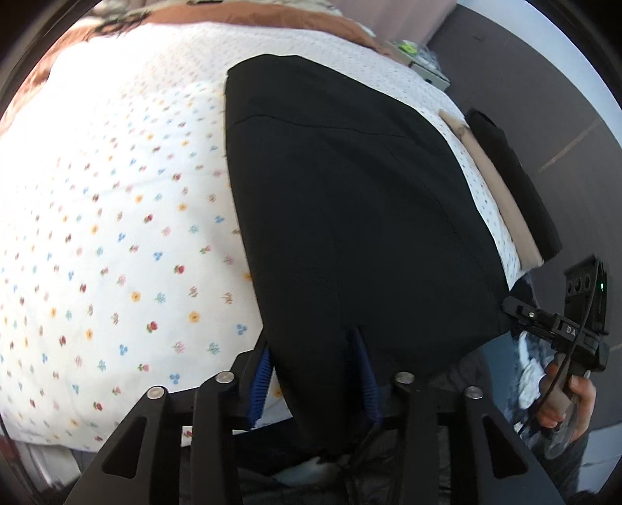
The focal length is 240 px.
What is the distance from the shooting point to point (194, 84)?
245mm

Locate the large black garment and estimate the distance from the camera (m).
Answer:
[350, 217], 0.168 m

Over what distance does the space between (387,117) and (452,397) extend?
294 mm

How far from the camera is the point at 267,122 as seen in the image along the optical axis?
0.163 m

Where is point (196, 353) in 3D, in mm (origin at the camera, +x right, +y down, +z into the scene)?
(-75, 55, 136)

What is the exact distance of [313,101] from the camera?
20.0 cm

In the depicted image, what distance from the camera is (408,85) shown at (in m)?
0.481

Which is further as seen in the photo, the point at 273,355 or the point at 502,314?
the point at 502,314

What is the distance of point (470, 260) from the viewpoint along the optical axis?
0.210 meters

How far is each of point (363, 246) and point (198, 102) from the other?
28.0 centimetres

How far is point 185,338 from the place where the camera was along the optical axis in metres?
0.137

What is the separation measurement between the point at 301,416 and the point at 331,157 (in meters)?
0.185

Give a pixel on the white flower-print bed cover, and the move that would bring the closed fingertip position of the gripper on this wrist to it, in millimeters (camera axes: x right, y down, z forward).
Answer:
[117,217], offset (-164, -78, 18)

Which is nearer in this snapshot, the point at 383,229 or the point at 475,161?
the point at 383,229

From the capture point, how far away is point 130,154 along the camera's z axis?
6.76 inches

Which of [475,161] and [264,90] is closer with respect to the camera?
[264,90]

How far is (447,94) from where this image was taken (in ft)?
3.842

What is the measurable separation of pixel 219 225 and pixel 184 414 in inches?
5.76

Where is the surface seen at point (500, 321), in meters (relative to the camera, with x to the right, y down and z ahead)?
(0.216, 0.060, 0.205)
